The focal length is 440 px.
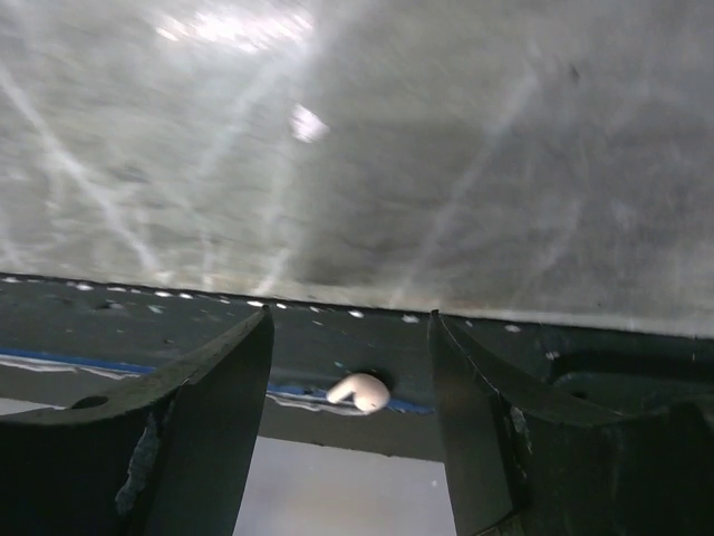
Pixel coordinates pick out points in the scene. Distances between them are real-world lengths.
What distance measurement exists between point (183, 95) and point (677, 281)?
0.509ft

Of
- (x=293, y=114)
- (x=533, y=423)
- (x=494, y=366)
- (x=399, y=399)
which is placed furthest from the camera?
(x=399, y=399)

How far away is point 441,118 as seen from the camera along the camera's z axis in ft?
0.365

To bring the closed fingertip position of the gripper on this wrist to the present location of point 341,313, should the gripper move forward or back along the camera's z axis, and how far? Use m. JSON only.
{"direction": "forward", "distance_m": 0.021}

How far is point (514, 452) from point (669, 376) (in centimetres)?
12.8

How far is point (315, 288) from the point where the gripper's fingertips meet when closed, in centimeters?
2.3

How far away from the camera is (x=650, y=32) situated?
9.1 cm

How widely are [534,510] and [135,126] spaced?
13.8cm

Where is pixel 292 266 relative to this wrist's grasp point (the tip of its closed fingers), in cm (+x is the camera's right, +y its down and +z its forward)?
(-2.1, -1.8, 0.9)

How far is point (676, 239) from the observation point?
0.123 m

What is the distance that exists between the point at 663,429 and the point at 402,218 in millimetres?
104

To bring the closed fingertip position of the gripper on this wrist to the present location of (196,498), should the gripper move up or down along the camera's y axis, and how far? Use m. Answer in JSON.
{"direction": "down", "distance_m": 0.026}

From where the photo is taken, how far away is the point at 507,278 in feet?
0.473

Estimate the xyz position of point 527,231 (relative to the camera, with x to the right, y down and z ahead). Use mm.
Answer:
(48, -10, 130)

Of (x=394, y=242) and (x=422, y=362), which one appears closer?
(x=394, y=242)

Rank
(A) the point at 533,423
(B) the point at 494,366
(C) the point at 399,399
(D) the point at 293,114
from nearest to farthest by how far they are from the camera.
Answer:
(A) the point at 533,423 → (B) the point at 494,366 → (D) the point at 293,114 → (C) the point at 399,399

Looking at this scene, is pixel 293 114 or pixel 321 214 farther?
pixel 321 214

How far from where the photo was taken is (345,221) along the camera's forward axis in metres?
0.140

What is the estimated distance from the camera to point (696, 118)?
0.100 meters

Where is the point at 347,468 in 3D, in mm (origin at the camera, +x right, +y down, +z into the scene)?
(-11, 127, 273)

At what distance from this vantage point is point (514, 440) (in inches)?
2.45

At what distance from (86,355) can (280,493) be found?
0.171 meters

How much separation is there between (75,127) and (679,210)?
177 mm

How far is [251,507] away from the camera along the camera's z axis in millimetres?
336

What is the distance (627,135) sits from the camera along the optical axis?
0.347ft

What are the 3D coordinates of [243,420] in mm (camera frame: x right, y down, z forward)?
(-31, 40, 113)

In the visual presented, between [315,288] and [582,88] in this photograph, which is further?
[315,288]
